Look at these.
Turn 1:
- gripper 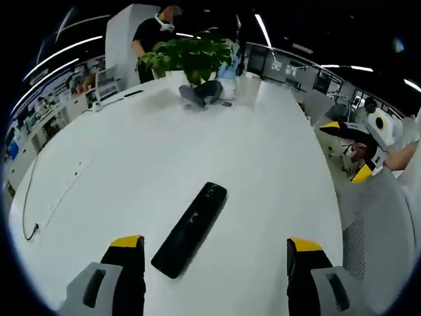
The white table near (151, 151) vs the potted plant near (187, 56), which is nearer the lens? Pretty sure it's the white table.
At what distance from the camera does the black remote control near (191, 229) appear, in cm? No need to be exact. The camera is 17 cm from the black remote control near (191, 229).
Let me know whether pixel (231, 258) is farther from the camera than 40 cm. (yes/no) No
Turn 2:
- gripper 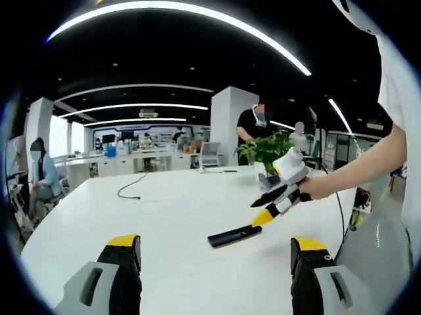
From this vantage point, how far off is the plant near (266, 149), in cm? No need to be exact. Estimated at 74 cm.
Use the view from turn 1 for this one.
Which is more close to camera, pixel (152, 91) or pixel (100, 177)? Pixel (100, 177) is closer to the camera.
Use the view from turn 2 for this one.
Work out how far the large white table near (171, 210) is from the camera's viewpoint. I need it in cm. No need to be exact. Somewhere near 45 cm.
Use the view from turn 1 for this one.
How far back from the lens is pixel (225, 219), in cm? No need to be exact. It's 20 cm away.
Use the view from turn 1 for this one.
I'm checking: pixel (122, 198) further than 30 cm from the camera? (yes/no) No
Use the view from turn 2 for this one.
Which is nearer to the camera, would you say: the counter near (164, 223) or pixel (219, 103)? Looks like the counter near (164, 223).
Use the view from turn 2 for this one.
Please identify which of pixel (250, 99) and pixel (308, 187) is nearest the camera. Closer: pixel (308, 187)
